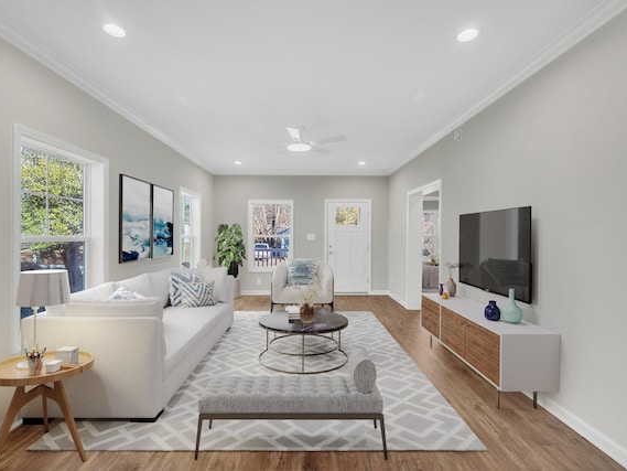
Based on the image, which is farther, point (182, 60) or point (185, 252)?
point (185, 252)

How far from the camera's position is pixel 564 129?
2671 mm

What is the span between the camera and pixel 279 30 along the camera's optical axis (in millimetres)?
2509

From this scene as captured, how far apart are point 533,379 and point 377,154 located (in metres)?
4.45

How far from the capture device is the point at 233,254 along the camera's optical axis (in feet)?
24.2

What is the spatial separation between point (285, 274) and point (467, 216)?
3090mm

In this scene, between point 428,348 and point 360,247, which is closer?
point 428,348

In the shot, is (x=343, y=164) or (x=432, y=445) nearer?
(x=432, y=445)

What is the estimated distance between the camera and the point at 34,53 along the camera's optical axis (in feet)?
8.89

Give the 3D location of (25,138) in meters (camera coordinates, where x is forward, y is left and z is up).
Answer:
(2.73, 2.20, 0.74)

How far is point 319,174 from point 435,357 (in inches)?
195

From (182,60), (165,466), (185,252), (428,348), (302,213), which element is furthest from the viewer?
(302,213)

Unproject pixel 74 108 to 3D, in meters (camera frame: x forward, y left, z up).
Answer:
(3.23, 2.16, 1.14)

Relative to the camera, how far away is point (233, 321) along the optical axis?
5178mm

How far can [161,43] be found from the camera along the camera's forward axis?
8.79 feet

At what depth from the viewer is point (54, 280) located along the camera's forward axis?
2264 mm

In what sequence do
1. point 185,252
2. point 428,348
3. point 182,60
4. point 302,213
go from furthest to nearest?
1. point 302,213
2. point 185,252
3. point 428,348
4. point 182,60

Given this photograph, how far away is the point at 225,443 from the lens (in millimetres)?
2308

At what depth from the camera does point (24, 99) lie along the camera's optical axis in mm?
2666

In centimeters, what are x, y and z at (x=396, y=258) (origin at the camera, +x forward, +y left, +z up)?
(742, -171, -48)

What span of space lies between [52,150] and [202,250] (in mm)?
4185

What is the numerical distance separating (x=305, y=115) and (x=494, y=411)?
3477mm

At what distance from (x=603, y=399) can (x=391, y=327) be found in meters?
3.06
